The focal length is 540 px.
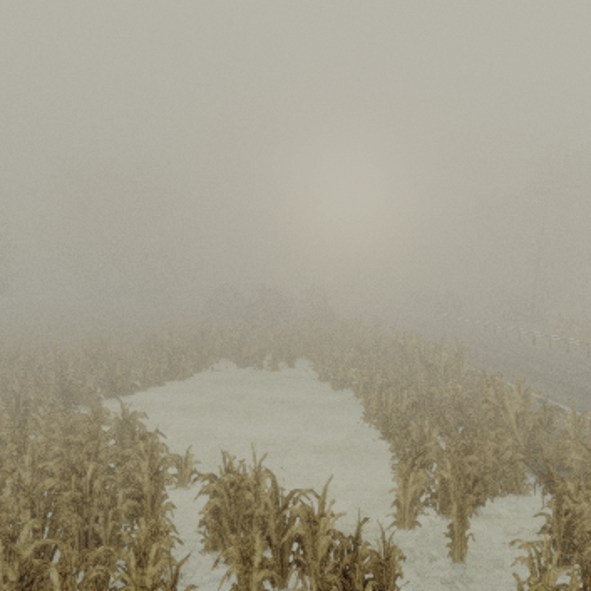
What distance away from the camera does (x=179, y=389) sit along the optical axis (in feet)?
82.5

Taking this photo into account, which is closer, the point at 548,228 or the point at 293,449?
the point at 293,449

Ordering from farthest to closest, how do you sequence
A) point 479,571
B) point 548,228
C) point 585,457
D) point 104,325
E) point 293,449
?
point 548,228 > point 104,325 > point 293,449 > point 585,457 > point 479,571

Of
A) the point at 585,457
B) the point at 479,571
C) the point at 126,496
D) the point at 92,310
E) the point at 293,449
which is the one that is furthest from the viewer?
the point at 92,310

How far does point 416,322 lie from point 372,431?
106 feet

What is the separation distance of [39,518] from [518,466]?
8.54 m

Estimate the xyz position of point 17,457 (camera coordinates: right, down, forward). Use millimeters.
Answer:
(-5203, 3176, 11321)

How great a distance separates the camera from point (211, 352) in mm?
29568

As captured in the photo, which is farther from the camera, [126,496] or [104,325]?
[104,325]

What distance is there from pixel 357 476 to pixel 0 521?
322 inches

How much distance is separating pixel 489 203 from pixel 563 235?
16446 millimetres

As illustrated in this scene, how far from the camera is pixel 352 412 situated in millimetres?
20494

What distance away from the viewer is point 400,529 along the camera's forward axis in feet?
31.7

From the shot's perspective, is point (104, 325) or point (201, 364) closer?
point (201, 364)

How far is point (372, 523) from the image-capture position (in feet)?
35.4

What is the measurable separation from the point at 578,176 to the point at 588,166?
299cm

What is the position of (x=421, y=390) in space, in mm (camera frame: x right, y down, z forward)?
(4155, 3140, 16898)

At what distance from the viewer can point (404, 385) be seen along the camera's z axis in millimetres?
16428
